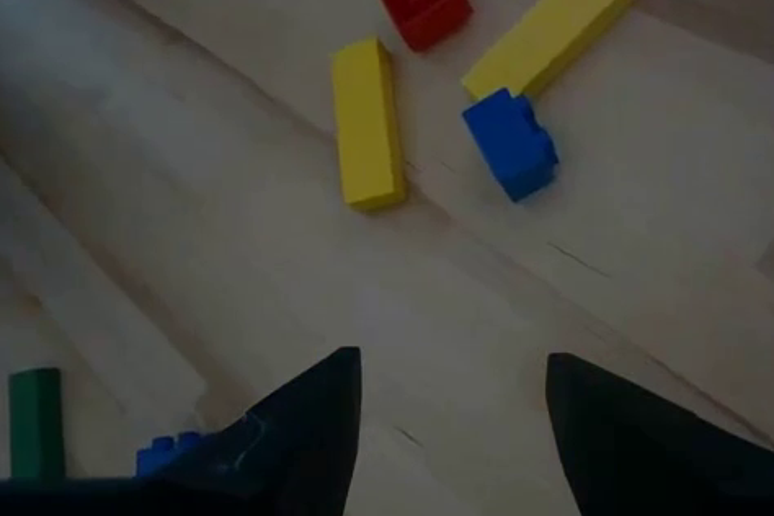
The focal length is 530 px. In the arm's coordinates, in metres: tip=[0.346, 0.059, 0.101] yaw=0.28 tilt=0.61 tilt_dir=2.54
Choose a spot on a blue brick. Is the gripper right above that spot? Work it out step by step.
Blue brick: pixel (511, 141)
Spot straight below the gripper: (552, 349)
Gap right in the picture ~ -0.008 m
Gap up in the picture ~ 0.075 m
Picture right, in the arm's axes = (cos(yaw), sin(yaw)) = (cos(0.28), sin(0.28)) = (0.961, 0.276)
Picture up, in the arm's axes = (-sin(yaw), cos(yaw)) = (-0.276, 0.961)
Move = gap right * picture right + gap up * picture up = -0.008 * (0.961, 0.276) + 0.075 * (-0.276, 0.961) = (-0.028, 0.070) m
Target = tip + move = (0.346, 0.059) + (-0.028, 0.070) = (0.318, 0.129) m
Length of the move = sqrt((-0.028)**2 + 0.070**2) = 0.075 m
Lined up (within 0.02 m)? 0.075 >= 0.02, so no
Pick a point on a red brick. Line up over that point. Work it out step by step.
Red brick: pixel (425, 7)
Spot straight below the gripper: (552, 349)
Gap right in the picture ~ -0.045 m
Gap up in the picture ~ 0.142 m
Picture right, in the arm's axes = (cos(yaw), sin(yaw)) = (cos(0.28), sin(0.28)) = (0.961, 0.276)
Picture up, in the arm's axes = (-sin(yaw), cos(yaw)) = (-0.276, 0.961)
Move = gap right * picture right + gap up * picture up = -0.045 * (0.961, 0.276) + 0.142 * (-0.276, 0.961) = (-0.082, 0.124) m
Target = tip + move = (0.346, 0.059) + (-0.082, 0.124) = (0.264, 0.183) m
Length of the move = sqrt((-0.082)**2 + 0.124**2) = 0.149 m
Already lined up (within 0.02 m)? 0.149 >= 0.02, so no
